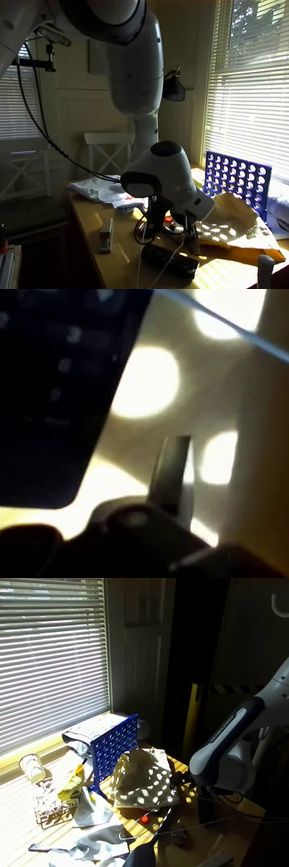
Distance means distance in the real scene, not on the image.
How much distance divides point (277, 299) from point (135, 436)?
59 mm

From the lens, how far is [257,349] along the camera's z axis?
0.169 meters

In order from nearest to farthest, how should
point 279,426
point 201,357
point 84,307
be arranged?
point 84,307
point 201,357
point 279,426

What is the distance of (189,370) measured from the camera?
0.170 meters

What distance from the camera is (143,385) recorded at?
6.73 inches

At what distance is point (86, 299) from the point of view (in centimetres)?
12.1

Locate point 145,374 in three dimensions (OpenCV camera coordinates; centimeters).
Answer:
(0.0, -1.7, 16.9)

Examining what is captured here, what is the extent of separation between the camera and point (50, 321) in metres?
0.124

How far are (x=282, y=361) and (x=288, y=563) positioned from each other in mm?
102

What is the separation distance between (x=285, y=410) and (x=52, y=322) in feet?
0.299

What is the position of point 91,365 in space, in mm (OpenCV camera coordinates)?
(-11, -15, 133)

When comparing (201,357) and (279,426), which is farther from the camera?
(279,426)

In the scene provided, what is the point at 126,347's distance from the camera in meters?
0.132

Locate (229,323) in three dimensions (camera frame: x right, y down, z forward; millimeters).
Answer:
(23, -30, 161)

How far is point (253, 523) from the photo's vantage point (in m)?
0.222

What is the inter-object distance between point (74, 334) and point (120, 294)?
13 mm

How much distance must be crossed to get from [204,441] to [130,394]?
3.2cm

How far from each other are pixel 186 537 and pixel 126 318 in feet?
0.157

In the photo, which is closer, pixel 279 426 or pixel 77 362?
pixel 77 362

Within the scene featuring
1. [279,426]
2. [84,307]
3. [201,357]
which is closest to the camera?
[84,307]

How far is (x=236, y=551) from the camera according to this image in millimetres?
98

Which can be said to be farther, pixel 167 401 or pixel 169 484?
pixel 167 401

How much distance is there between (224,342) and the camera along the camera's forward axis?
16.6 cm
